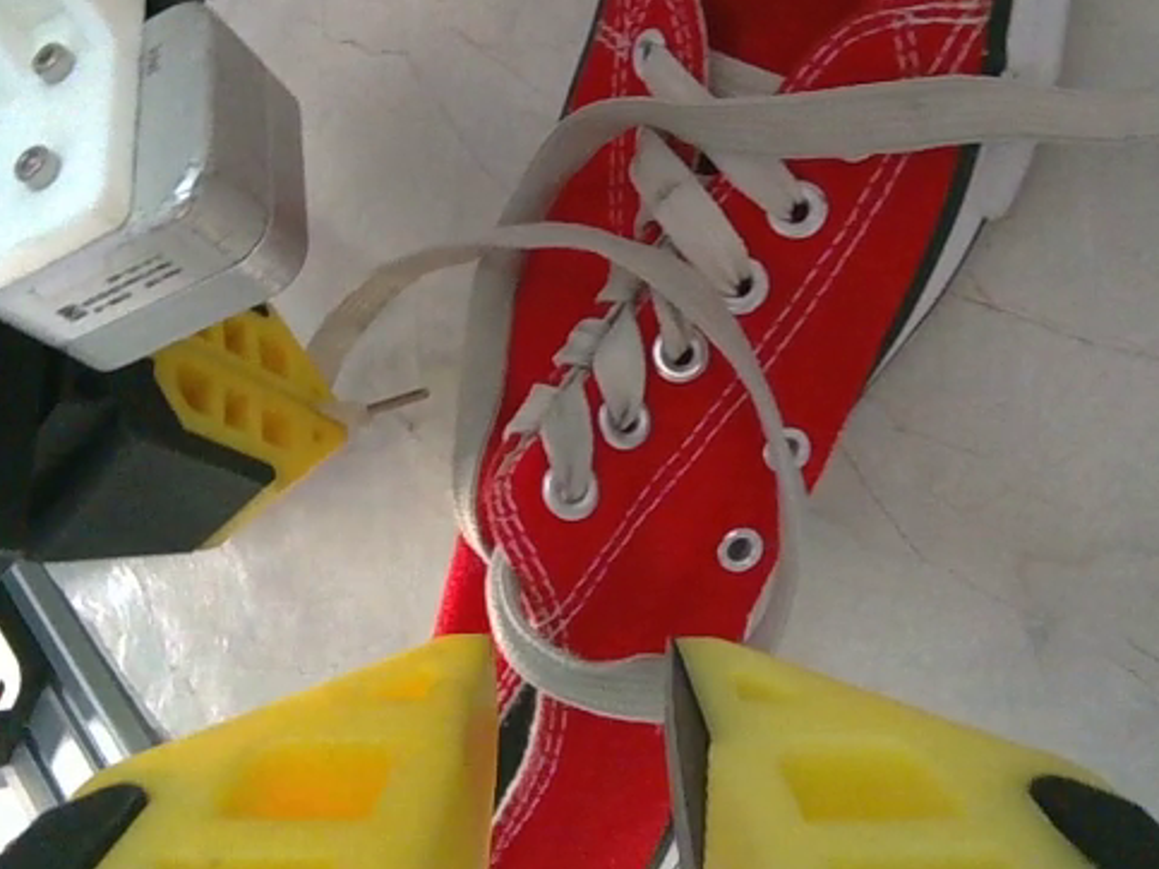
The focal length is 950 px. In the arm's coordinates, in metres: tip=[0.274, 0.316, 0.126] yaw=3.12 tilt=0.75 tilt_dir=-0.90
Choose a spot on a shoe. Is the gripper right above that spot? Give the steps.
Shoe: pixel (809, 99)
Spot straight below the gripper: (868, 545)
Offset right in the image ≈ 0.005 m, ignoring height (the point only appears left of the landing spot because of the viewpoint)
Offset up in the image ≈ 0.077 m
Image right, in the arm's axes = (cos(yaw), sin(yaw)) = (cos(3.12), sin(3.12)) = (-1.000, 0.022)
Image up, in the arm's axes = (-sin(yaw), cos(yaw)) = (-0.022, -1.000)
Move = offset right · image right + offset up · image up = 0.005 · (-1.000, 0.022) + 0.077 · (-0.022, -1.000) = (-0.007, -0.077) m
Target = tip + move = (0.274, 0.316) + (-0.007, -0.077) = (0.267, 0.239) m
Distance to move = √((-0.007)² + (-0.077)²) = 0.077 m
Lined up (within 0.02 m)? 0.077 ≥ 0.02, so no
